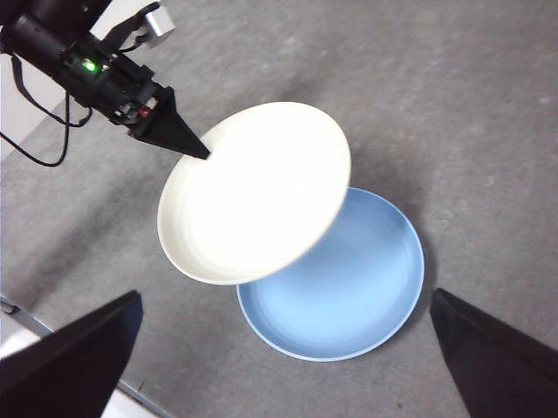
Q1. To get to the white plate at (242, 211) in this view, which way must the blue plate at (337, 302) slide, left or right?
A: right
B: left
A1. B

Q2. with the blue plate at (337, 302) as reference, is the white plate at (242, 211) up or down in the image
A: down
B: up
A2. B

